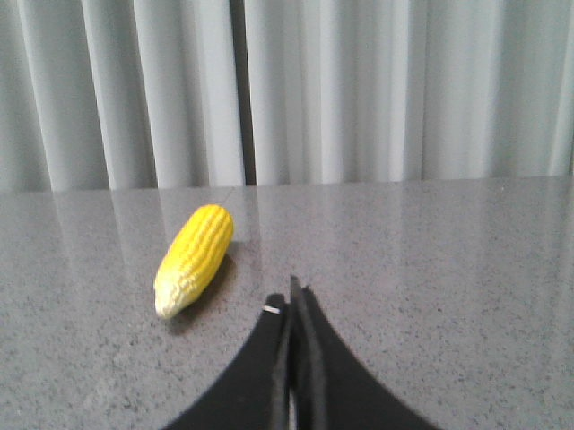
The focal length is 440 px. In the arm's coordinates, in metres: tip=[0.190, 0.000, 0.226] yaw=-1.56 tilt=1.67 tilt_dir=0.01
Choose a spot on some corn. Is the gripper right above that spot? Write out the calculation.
Corn: pixel (190, 264)
Spot straight below the gripper: below the picture
Error right in the picture ≈ -0.088 m
Error up in the picture ≈ 0.228 m
Picture right, in the arm's axes = (cos(yaw), sin(yaw)) = (cos(-1.56), sin(-1.56)) = (0.011, -1.000)
Picture up, in the arm's axes = (-sin(yaw), cos(yaw)) = (1.000, 0.011)
Move = error right × picture right + error up × picture up = -0.088 × (0.011, -1.000) + 0.228 × (1.000, 0.011) = (0.227, 0.091) m
New position = tip + move = (0.190, 0.000) + (0.227, 0.091) = (0.417, 0.091) m
Distance to move = √(0.227² + 0.091²) = 0.245 m
Lined up (within 0.02 m)? 0.245 ≥ 0.02, so no
